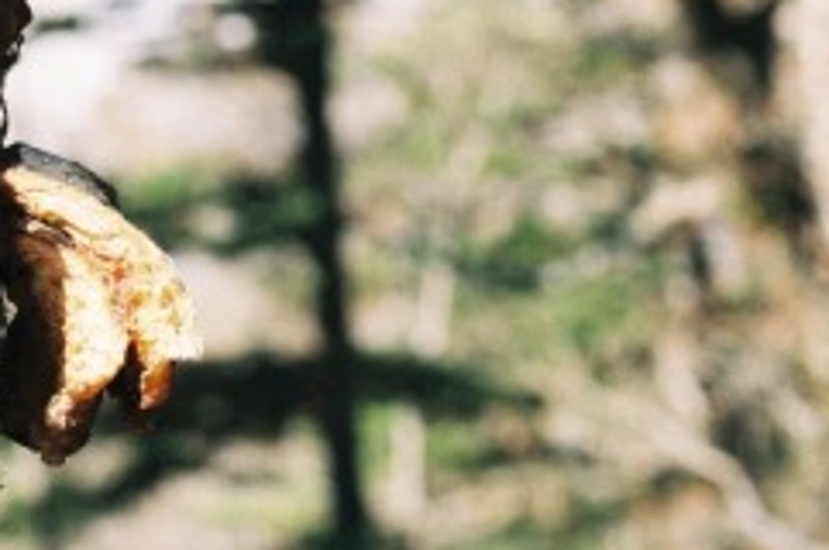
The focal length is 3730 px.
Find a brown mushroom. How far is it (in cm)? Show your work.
Location: (77, 304)
Edges: (36, 152), (87, 438)
Apparent size = √((87 - 36)² + (438 - 152)²) = 291 px
Real size ≈ 8.0 cm
Distance = focal length · real size / apparent size = 3730 · 8.0 / 291 = 102.5 cm
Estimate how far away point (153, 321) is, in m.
1.041
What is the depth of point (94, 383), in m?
1.030
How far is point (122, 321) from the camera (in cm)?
103.4
